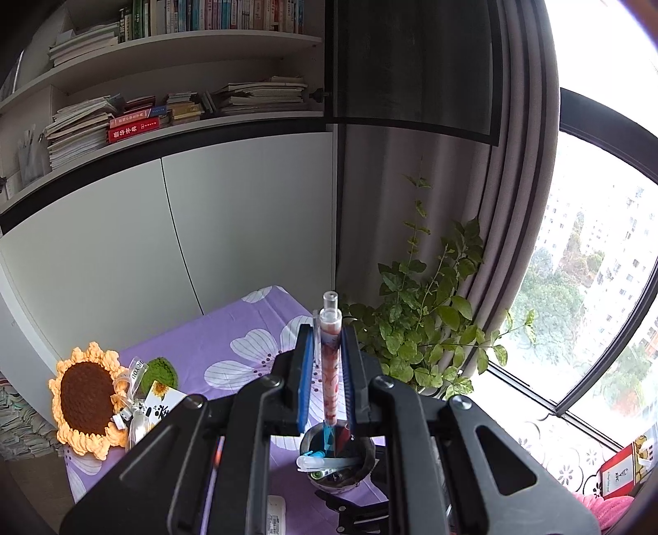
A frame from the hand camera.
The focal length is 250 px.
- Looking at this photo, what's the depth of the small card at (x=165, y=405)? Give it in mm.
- Roughly 263 mm.
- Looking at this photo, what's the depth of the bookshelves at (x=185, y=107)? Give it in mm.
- Roughly 479 mm.
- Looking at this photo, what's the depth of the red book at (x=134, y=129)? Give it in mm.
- Roughly 373 mm.
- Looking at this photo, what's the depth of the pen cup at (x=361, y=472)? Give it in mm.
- Roughly 172 mm.
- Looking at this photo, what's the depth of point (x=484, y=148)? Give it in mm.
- Roughly 488 mm.
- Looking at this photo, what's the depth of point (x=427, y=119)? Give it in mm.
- Roughly 511 mm.
